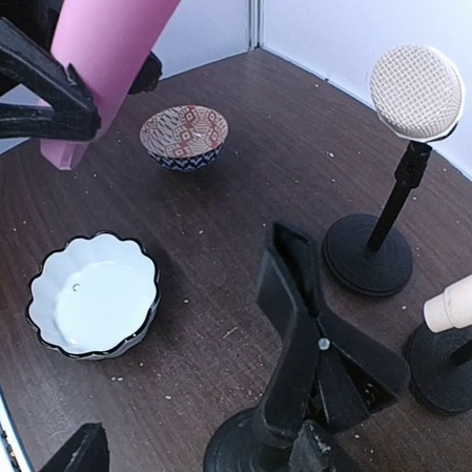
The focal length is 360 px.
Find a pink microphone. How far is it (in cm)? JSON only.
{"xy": [105, 37], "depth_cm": 8.8}
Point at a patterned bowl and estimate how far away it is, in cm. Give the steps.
Location: (182, 137)
Opposite edges: (140, 138), (225, 138)
Span in pixels = 225 - 140 = 85 px
Actual span ≈ 11.5 cm
Depth = focal length × actual span / span in pixels = 360 × 11.5 / 85 = 48.7 cm
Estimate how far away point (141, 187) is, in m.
0.476
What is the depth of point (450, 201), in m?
0.425
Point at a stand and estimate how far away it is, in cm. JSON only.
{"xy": [367, 252], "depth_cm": 36.7}
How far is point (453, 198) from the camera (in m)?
0.427
